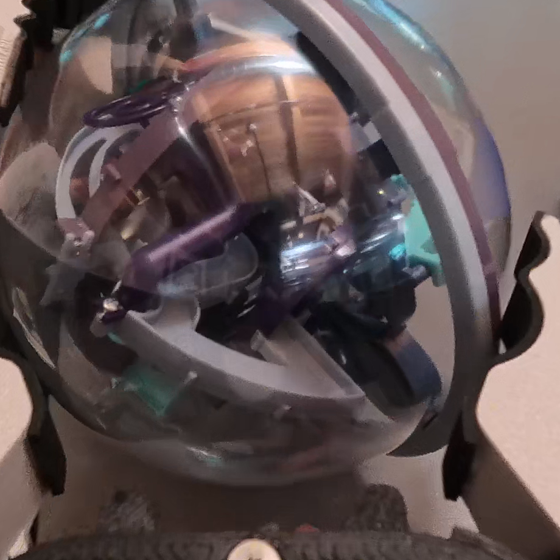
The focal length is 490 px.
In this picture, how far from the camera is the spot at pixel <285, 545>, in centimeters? 5.5 cm
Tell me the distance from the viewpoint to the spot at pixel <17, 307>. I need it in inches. 4.6 in
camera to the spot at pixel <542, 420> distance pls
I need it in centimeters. 7.4 cm
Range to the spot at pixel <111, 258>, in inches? 3.9 in
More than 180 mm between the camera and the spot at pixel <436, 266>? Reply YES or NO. NO
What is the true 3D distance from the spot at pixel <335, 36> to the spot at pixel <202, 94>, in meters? 0.029 m
